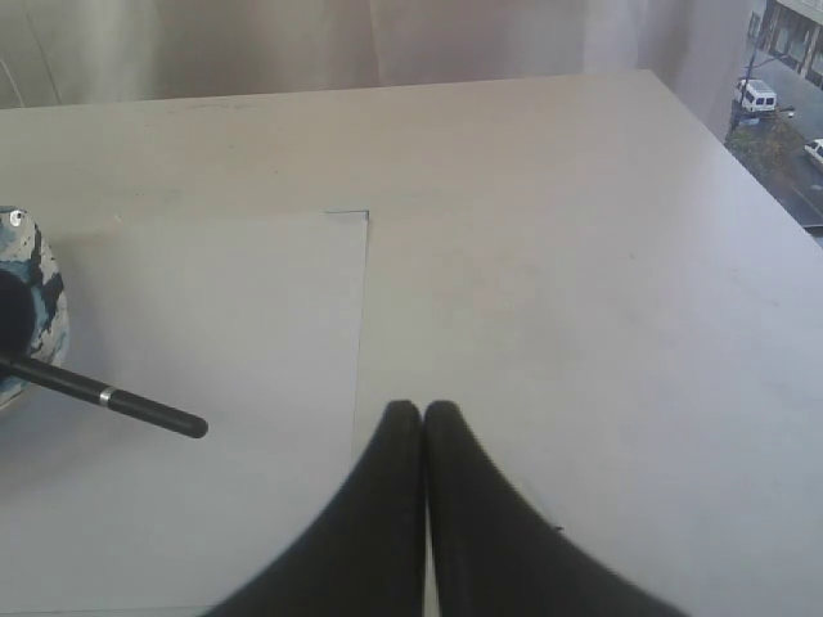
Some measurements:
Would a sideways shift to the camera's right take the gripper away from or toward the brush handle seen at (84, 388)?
away from

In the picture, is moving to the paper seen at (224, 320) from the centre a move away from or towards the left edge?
towards

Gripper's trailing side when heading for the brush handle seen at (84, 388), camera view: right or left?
right

